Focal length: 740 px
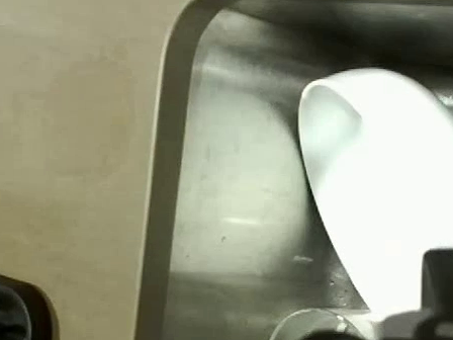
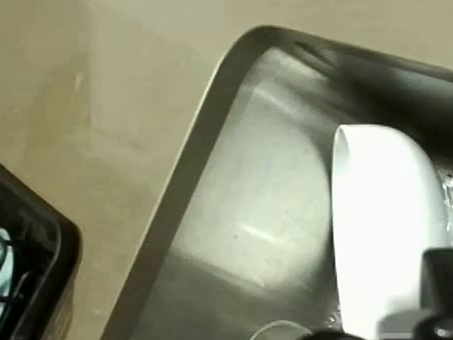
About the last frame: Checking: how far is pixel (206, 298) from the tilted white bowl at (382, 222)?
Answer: approximately 14.7 cm
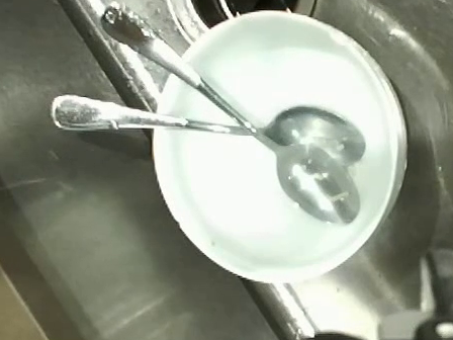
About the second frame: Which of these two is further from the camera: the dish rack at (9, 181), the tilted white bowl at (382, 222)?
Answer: the dish rack
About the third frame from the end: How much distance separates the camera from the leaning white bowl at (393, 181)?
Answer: approximately 37.0 cm
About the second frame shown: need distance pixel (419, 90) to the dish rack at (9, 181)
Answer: approximately 33.9 cm
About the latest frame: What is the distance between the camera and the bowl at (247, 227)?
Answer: approximately 49.2 cm
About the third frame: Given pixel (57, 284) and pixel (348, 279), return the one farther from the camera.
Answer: pixel (348, 279)
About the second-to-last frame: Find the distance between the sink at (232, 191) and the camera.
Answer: approximately 48.2 cm
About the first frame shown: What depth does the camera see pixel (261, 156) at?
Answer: approximately 44.3 cm
